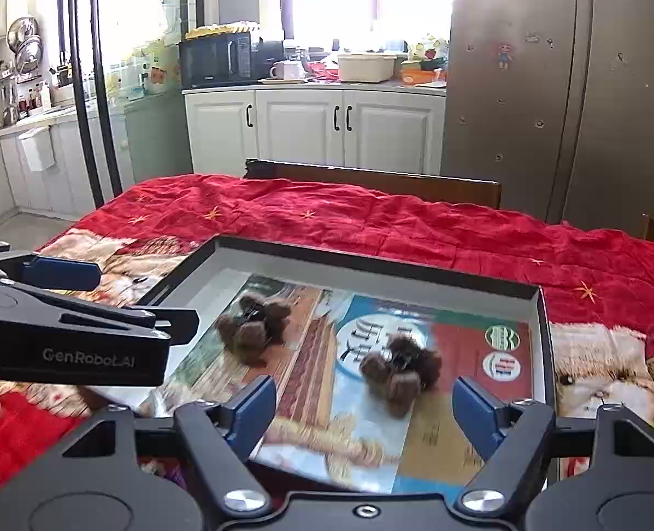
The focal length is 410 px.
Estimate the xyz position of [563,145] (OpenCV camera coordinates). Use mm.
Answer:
(746, -399, 1105)

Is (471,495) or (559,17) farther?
(559,17)

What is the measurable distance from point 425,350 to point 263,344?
4.69 inches

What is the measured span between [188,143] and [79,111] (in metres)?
0.812

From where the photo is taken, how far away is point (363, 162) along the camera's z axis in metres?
1.785

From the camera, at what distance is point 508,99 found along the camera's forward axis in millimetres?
1114

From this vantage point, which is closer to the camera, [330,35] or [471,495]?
[471,495]

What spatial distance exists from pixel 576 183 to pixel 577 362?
1109mm

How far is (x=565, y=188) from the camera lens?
116.4cm

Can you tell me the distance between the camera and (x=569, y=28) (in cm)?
91.8

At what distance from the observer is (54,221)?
2580mm

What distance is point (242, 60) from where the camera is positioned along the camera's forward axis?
1753 mm

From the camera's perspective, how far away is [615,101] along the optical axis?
37.81 inches

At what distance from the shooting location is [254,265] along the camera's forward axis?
0.403m

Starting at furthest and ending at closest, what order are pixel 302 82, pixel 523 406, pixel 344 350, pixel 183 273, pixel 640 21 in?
pixel 302 82 → pixel 640 21 → pixel 183 273 → pixel 344 350 → pixel 523 406

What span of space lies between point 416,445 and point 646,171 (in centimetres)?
133.0

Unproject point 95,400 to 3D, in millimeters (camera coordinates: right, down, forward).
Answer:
(-164, 91, 240)

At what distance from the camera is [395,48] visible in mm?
1774

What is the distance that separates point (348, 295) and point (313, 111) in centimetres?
156.5

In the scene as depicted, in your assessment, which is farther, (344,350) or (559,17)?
(559,17)

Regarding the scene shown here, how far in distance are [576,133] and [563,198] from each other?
232mm

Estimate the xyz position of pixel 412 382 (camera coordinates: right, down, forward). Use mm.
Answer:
(53, 73, 242)

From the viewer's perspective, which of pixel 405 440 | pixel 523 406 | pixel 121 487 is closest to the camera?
pixel 121 487
